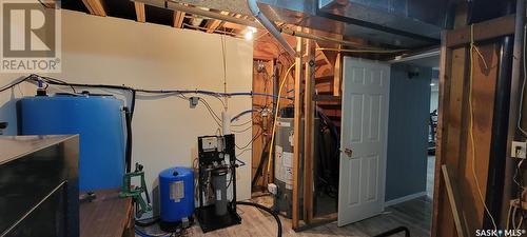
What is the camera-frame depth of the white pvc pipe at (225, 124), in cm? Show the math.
Opposite edges: (225, 111), (226, 134)
Actual size parallel to the image plane: about 31.9 cm
Size in the image = sqrt((226 - 225)^2 + (134 - 111)^2) = 23 px
Focal length: about 240 px
Depth = focal length * actual size / size in the image = 240 * 31.9 / 23 = 332.9 cm
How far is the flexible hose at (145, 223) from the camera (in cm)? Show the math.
Opposite edges: (134, 224), (159, 221)
Actual size parallel to the image plane: about 29.2 cm
Size in the image = sqrt((159 - 134)^2 + (224 - 221)^2) = 25 px
Depth = focal length * actual size / size in the image = 240 * 29.2 / 25 = 280.3 cm
